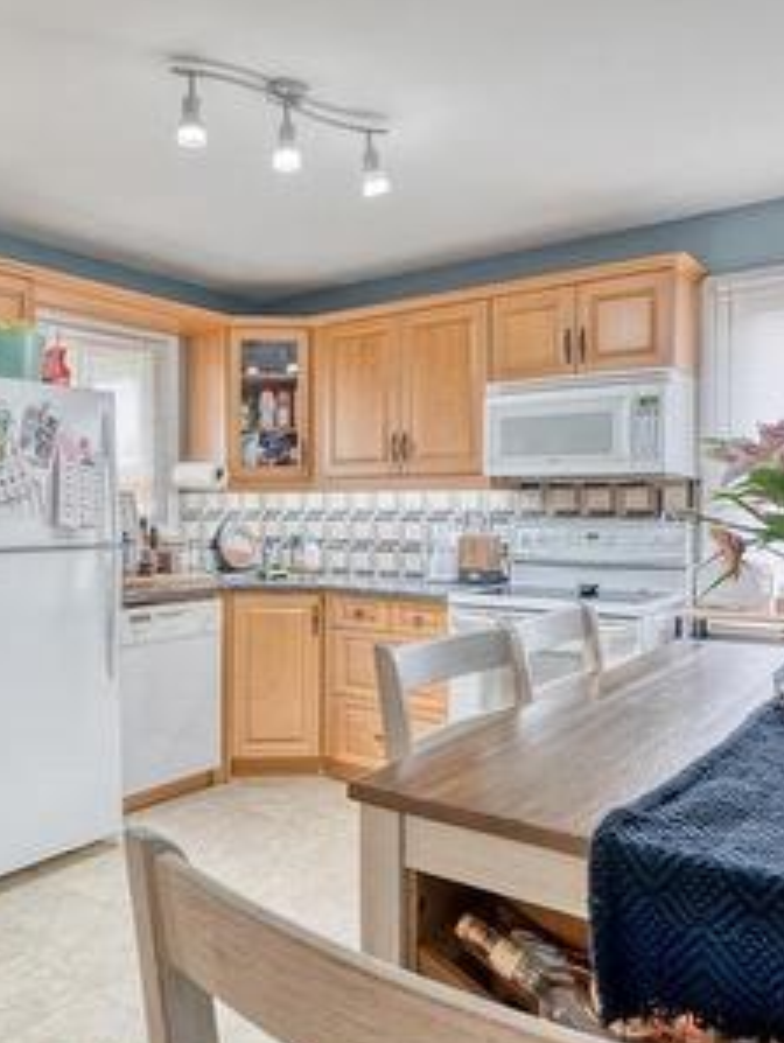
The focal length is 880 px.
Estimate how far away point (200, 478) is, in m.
4.37
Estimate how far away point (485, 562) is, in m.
3.99
